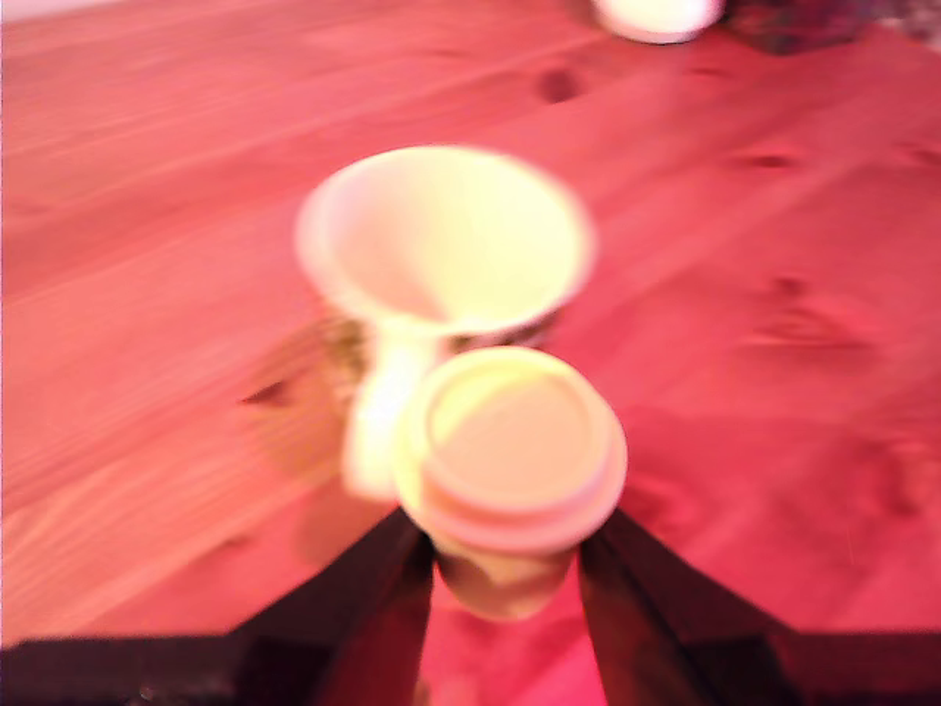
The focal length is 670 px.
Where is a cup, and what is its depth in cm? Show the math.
Position in the image: (510, 449)
Edge pixels: (406, 409), (587, 535)
Size in pixels = √((587 - 406)² + (535 - 409)²) = 221 px
Real size ≈ 3.1 cm
Depth = focal length · real size / size in pixels = 670 · 3.1 / 221 = 9.4 cm
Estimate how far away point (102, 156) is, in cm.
32.2
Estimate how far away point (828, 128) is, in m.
0.41
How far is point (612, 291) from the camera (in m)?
0.30
